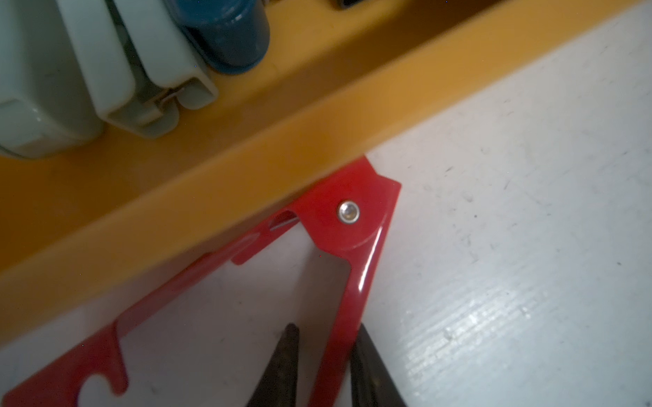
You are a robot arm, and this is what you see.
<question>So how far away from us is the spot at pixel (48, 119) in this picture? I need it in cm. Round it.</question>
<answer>Around 8 cm</answer>
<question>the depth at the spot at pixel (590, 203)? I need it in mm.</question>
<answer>Around 95 mm</answer>
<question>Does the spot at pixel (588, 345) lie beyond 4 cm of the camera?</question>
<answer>Yes</answer>
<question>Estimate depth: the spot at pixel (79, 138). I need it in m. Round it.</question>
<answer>Around 0.09 m</answer>
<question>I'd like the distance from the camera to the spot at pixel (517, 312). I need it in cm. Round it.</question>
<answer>Around 9 cm</answer>
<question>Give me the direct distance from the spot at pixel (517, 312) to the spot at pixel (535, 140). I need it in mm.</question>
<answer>Around 65 mm</answer>
